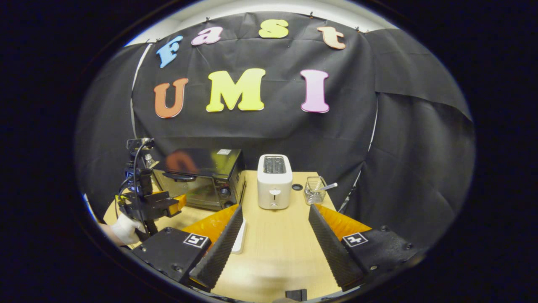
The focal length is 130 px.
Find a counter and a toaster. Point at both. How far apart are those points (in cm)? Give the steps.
Counter: at (277, 235), depth ~ 34.3 cm
Toaster: at (274, 181), depth ~ 39.6 cm
Difference in the image plane ~ 19.2 cm
Depth difference = 39.6 - 34.3 = 5.3 cm
Distance = sqrt(difference in the image plane**2 + depth difference**2) = sqrt(19.2**2 + 5.3**2) = 19.9 cm
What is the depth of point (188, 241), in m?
0.056
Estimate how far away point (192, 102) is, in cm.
66.7
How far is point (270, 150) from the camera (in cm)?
77.9
